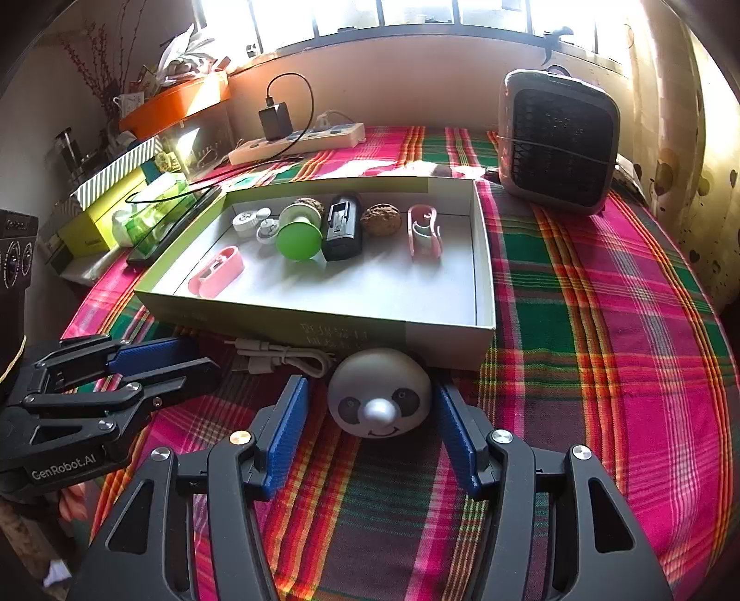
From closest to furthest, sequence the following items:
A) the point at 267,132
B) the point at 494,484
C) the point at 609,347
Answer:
1. the point at 494,484
2. the point at 609,347
3. the point at 267,132

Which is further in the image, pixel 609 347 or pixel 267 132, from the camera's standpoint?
pixel 267 132

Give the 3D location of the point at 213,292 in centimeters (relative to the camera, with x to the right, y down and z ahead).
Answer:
(-11.5, -1.3, 19.2)

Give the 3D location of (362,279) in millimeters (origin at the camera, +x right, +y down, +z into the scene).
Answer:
(-3, -20, 186)

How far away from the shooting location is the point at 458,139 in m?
0.380

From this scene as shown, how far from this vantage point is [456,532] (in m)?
0.087

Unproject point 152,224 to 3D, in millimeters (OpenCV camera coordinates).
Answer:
(-309, -123, 310)

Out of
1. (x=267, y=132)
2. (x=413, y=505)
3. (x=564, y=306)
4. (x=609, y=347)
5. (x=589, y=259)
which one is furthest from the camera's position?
(x=267, y=132)

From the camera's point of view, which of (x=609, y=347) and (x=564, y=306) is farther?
(x=564, y=306)

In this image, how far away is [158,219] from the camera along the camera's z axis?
318mm

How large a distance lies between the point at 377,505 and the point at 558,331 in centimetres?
13.5

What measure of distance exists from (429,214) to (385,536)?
0.656ft

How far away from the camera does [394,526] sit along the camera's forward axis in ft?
0.305

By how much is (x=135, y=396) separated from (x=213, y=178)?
18.87 inches

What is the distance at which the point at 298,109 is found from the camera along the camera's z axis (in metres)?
0.492

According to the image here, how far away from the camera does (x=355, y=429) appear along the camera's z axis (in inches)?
4.50

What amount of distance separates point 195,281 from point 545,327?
0.798ft

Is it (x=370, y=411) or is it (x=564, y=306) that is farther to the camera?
(x=564, y=306)

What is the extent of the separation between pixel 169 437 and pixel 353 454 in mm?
113

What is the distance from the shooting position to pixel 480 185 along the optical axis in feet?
0.849

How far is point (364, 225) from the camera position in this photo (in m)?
0.201

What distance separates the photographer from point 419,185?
0.689 ft

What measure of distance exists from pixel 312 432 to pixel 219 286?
0.438 feet
